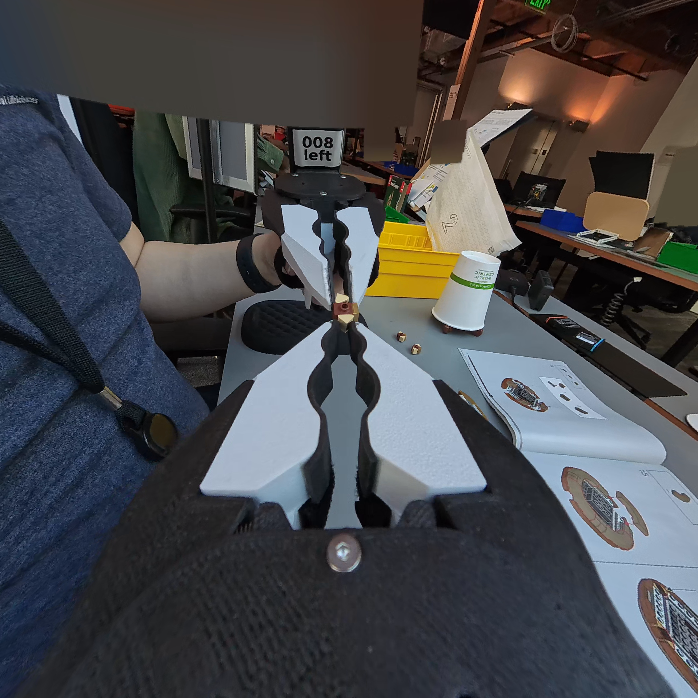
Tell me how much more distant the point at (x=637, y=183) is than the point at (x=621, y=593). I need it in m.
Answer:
1.325 m
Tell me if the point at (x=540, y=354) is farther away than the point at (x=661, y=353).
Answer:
No
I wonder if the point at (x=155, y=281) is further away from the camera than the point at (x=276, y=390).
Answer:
Yes
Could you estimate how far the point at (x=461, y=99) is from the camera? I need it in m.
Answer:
4.477 m
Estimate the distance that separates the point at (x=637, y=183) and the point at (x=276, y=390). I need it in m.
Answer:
2.294 m
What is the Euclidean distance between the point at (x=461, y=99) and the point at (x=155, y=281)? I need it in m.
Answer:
5.920 m
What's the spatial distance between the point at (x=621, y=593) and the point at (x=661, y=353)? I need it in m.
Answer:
3.056 m
